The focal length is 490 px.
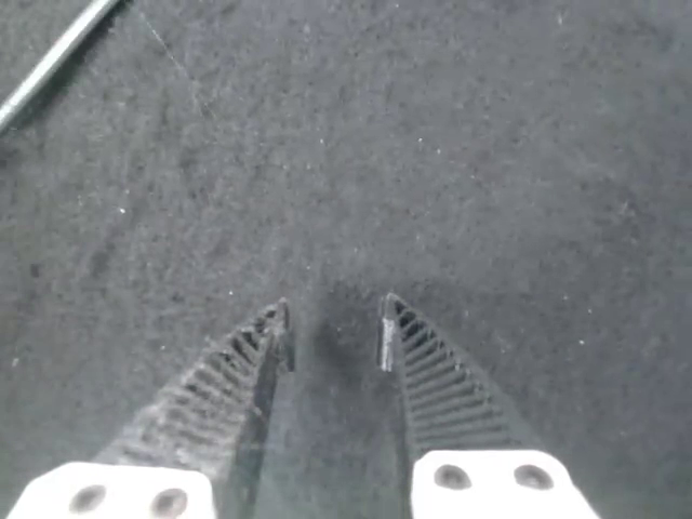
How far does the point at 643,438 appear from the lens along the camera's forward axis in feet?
0.41

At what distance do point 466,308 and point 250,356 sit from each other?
0.196 ft

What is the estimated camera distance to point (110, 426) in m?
0.14

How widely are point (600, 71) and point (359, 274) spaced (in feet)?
0.27

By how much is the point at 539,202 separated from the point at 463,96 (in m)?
0.04

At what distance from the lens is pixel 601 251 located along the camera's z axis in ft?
0.42

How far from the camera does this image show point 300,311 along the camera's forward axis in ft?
0.44

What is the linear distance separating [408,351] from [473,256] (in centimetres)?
3.8

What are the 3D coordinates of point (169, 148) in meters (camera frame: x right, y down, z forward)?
(-0.048, -0.029, 0.137)

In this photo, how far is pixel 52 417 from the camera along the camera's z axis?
13.7 centimetres

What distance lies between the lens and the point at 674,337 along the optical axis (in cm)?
12.6

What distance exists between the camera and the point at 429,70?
133mm

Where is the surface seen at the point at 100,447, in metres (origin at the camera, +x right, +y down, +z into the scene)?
(-0.066, 0.054, 0.136)

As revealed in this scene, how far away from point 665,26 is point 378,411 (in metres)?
0.13

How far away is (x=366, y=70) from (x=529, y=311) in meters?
0.08

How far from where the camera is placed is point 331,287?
13.3 cm

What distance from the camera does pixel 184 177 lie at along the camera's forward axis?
0.14m

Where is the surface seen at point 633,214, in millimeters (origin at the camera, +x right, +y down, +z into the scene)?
(76, -10, 128)
